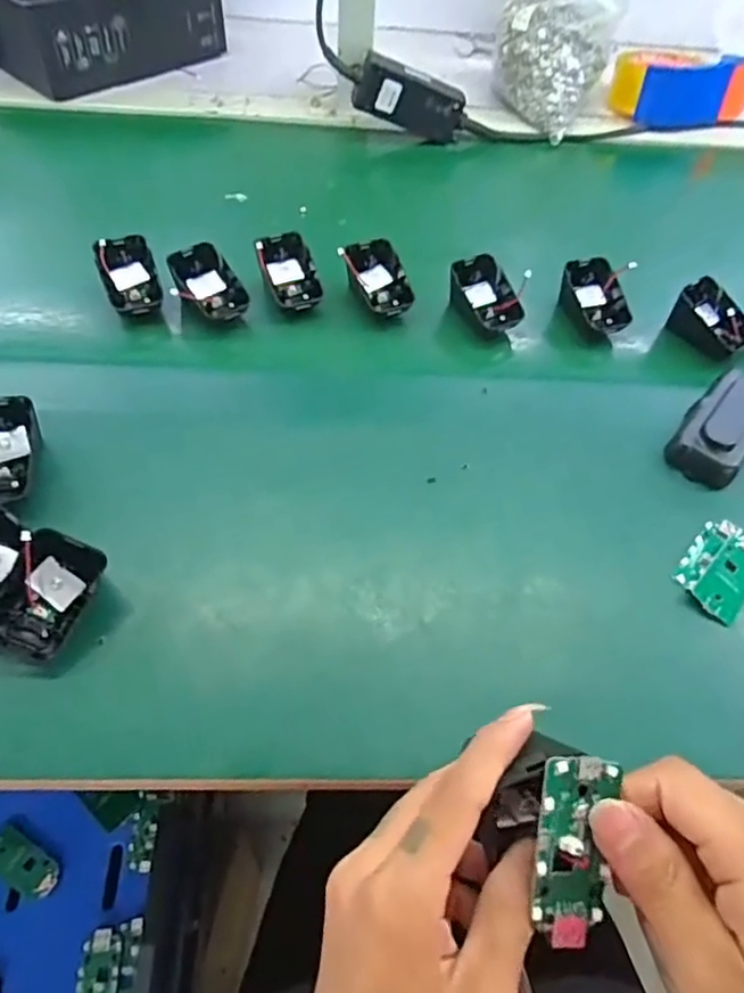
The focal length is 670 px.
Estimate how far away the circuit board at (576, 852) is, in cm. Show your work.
Opposite edges: (584, 755), (558, 949)
Real size ≈ 7.1 cm
Size in the image = √((584 - 558)² + (949 - 755)²) = 196 px
Distance = focal length · real size / size in the image = 670 · 7.1 / 196 = 24.3 cm
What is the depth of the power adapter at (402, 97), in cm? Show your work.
Opposite edges: (358, 77), (461, 123)
Real size ≈ 12.0 cm
Size in the image = √((461 - 358)² + (123 - 77)²) = 113 px
Distance = focal length · real size / size in the image = 670 · 12.0 / 113 = 71.2 cm
